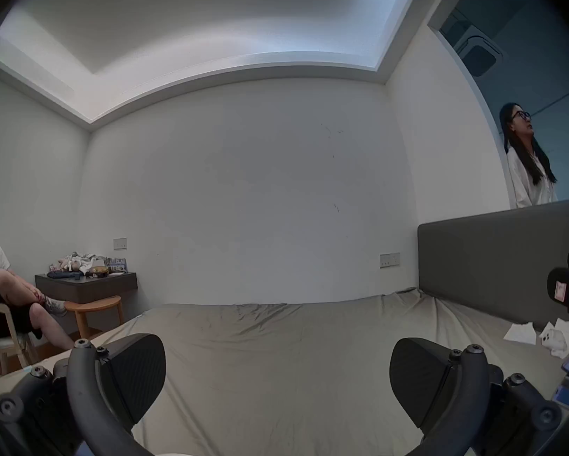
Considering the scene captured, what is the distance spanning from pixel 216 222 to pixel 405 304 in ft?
4.523

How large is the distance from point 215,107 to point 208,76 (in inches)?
12.50

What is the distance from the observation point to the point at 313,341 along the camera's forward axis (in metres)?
0.766

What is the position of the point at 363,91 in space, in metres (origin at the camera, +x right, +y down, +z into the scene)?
(0.718, -1.248, 1.468)

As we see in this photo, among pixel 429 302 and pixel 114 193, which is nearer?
pixel 429 302

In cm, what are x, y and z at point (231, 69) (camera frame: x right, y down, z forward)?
(-43.3, -135.2, 131.9)

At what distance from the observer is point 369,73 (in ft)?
4.487

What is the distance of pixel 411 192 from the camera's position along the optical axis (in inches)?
54.56

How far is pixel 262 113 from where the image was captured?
143.5 centimetres

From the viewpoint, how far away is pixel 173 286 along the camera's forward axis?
1.324 meters

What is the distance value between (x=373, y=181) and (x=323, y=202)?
435mm

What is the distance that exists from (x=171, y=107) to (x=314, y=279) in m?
1.934

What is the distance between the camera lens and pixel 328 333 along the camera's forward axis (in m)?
0.825

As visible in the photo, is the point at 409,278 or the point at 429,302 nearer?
the point at 429,302

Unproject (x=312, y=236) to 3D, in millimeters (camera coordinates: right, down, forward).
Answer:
(190, 57, 1358)

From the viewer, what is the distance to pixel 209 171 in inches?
54.87

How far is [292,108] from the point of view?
4.728 feet

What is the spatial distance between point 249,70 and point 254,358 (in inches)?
77.53

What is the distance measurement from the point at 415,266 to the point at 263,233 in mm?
1205

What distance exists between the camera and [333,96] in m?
1.458
